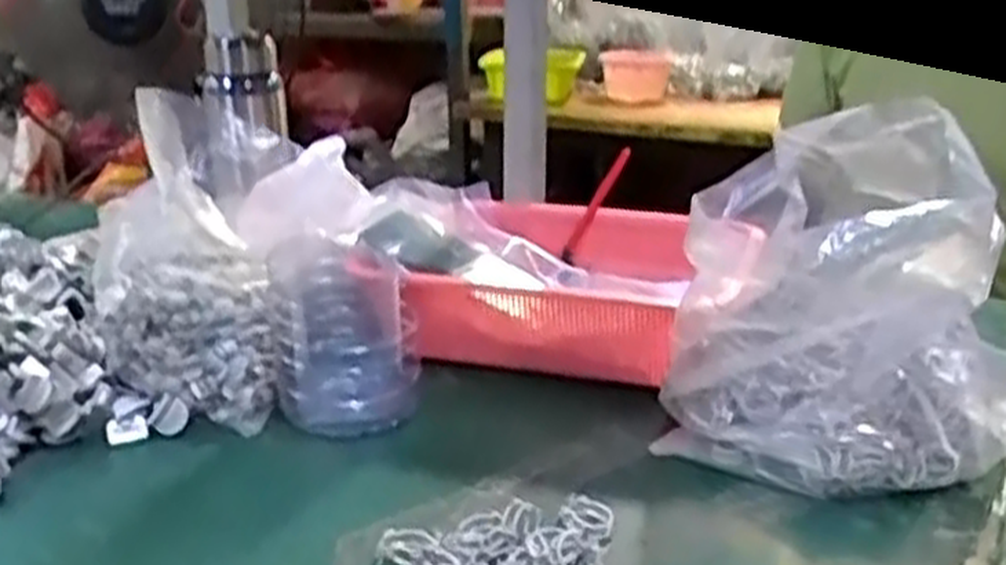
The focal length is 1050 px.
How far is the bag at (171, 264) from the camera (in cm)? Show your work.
Edge pixels: (171, 91), (188, 408)
True size ≈ 22.8 cm
Size in pixels = √((188 − 171)² + (408 − 91)²) = 317 px
Distance from the camera = focal length × true size / size in pixels = 1050 × 22.8 / 317 = 75.5 cm
